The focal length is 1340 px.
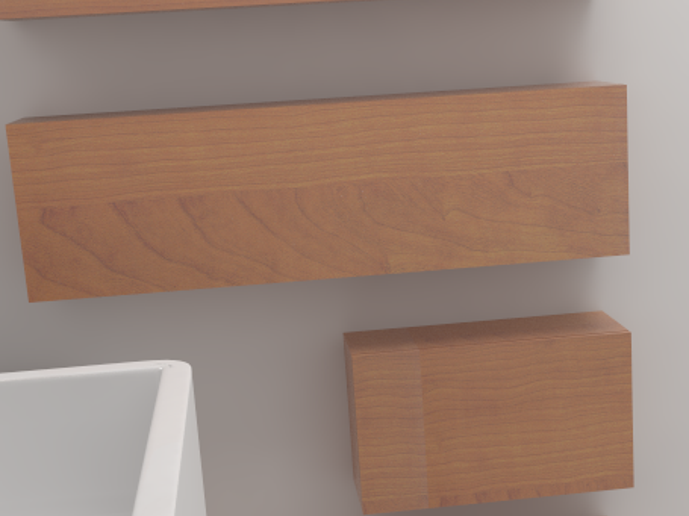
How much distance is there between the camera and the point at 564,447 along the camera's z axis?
199 centimetres

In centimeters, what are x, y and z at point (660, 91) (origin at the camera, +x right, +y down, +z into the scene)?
(49, -26, 208)

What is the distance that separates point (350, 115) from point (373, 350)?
1.13 feet

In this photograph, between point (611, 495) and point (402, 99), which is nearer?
point (402, 99)

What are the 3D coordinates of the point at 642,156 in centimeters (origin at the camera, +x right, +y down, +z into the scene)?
(47, -16, 210)

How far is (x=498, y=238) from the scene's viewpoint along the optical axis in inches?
76.1

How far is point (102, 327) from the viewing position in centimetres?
207

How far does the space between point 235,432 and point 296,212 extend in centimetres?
41

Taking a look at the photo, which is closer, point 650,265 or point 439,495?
point 439,495

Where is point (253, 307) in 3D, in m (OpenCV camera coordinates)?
(-0.14, 0.08, 2.09)

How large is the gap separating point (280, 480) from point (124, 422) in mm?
741

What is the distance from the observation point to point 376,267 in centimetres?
193

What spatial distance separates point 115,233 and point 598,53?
0.78 metres

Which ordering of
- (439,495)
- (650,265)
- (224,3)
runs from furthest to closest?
(650,265), (439,495), (224,3)

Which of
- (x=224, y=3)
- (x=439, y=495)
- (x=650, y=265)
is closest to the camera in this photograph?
(x=224, y=3)

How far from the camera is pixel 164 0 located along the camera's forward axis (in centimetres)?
185

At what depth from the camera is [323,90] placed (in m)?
2.04

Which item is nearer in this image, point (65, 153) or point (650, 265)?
point (65, 153)

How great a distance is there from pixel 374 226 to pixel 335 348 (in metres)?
0.27

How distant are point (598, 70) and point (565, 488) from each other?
0.64 meters

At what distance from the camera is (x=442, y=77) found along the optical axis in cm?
205

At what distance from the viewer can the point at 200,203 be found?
1891 mm

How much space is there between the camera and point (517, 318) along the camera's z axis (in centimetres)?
212
